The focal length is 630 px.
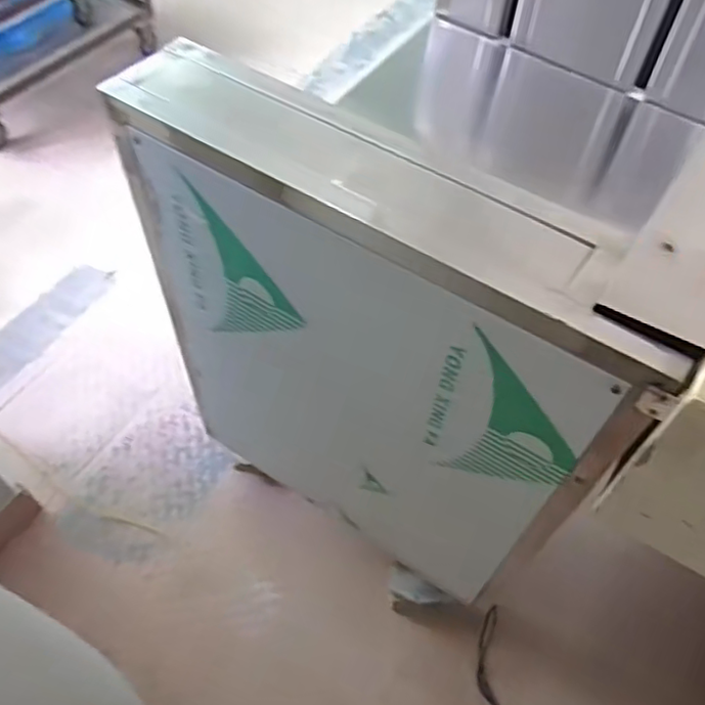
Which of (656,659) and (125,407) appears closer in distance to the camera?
(656,659)

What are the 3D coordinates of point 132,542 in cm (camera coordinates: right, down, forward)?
(-54.6, 47.8, 150.7)

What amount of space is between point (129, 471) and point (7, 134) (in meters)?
1.664

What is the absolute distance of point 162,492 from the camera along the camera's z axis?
1.586 metres

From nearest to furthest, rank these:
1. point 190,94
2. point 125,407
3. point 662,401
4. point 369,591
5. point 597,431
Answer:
point 662,401, point 597,431, point 190,94, point 369,591, point 125,407

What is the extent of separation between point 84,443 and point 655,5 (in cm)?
156.8

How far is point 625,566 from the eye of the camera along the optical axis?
129.3cm

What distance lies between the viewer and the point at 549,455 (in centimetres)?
73.8

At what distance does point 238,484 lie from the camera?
1585 millimetres

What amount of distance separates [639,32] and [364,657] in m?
1.312

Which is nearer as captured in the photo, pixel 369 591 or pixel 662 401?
pixel 662 401

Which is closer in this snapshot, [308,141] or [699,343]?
[699,343]

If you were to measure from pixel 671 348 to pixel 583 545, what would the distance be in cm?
88.4

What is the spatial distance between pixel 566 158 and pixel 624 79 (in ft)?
0.680

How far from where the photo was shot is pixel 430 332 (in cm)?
104.6

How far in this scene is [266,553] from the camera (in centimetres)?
155.1

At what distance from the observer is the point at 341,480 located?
1239mm

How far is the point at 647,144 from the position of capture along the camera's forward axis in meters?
1.343

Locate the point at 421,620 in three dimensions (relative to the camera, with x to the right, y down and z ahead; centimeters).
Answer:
(15.0, 59.1, 131.2)

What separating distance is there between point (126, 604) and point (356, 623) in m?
0.568

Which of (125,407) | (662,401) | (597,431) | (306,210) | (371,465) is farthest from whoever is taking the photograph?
(125,407)

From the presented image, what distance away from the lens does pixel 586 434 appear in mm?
665

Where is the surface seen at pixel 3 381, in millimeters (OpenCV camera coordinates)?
(-1058, 101, 1913)
